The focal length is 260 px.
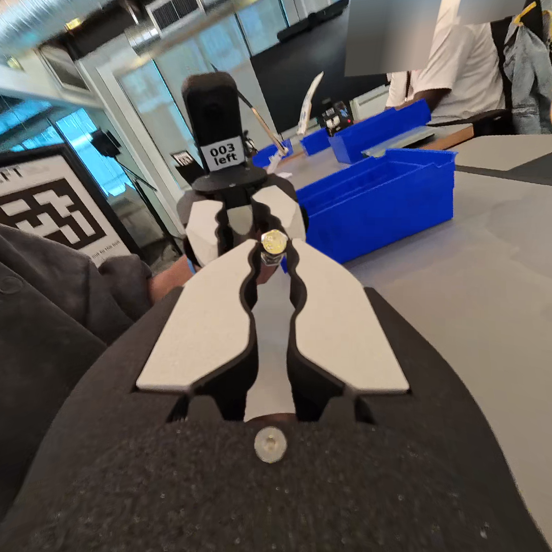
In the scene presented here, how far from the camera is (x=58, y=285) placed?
1.136 feet

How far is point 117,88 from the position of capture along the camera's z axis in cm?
420.8

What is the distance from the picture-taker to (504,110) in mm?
942

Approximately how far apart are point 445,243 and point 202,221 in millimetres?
349

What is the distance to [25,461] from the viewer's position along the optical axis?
0.838 ft

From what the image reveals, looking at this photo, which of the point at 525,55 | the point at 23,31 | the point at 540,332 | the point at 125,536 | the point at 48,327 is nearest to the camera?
the point at 125,536

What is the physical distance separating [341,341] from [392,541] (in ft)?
0.132

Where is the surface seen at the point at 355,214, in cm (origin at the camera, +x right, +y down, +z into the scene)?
(11.9, -9.4, 39.3)

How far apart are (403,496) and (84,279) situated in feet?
1.448

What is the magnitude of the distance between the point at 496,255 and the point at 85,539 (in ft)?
1.330

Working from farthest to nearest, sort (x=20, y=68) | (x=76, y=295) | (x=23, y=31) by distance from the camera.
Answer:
1. (x=20, y=68)
2. (x=23, y=31)
3. (x=76, y=295)

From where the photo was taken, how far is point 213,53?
4.173 meters

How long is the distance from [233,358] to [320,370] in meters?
0.023

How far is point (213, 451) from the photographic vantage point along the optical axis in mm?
50

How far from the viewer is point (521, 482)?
163 mm

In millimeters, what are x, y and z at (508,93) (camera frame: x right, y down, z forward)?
(920, -728, 1012)

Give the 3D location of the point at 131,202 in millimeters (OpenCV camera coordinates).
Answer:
(-2520, -1294, 4491)

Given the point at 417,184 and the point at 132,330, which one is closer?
the point at 132,330

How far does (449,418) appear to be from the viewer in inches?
2.33

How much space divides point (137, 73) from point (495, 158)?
5.626 m

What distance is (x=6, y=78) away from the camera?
2581mm

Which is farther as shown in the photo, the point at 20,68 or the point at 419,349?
the point at 20,68
